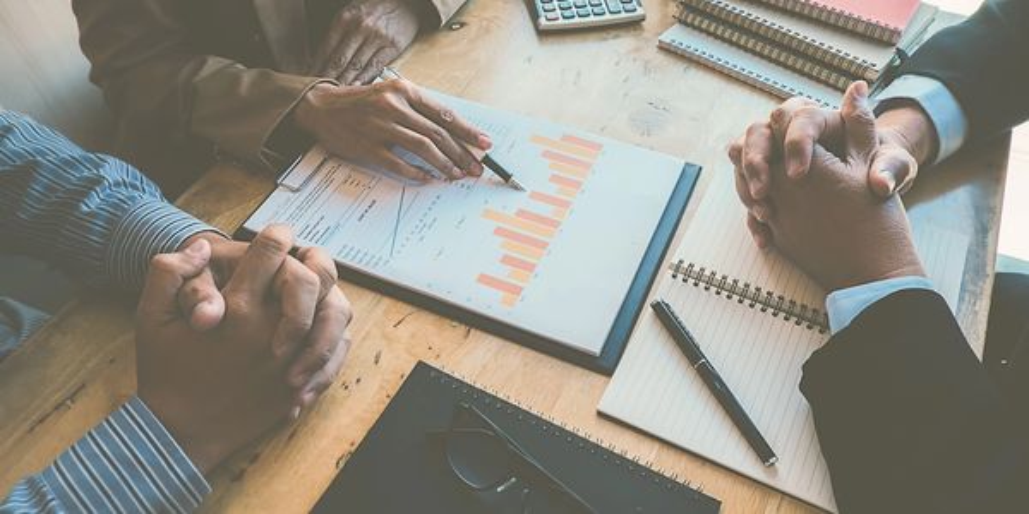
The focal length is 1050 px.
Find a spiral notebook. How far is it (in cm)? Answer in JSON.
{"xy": [745, 65], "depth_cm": 86.3}
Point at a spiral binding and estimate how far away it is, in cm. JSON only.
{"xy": [563, 429], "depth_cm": 63.3}
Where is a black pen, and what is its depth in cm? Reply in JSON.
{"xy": [714, 381], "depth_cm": 64.4}
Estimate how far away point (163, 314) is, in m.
0.637
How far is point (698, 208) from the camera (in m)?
0.756
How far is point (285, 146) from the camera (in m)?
0.824
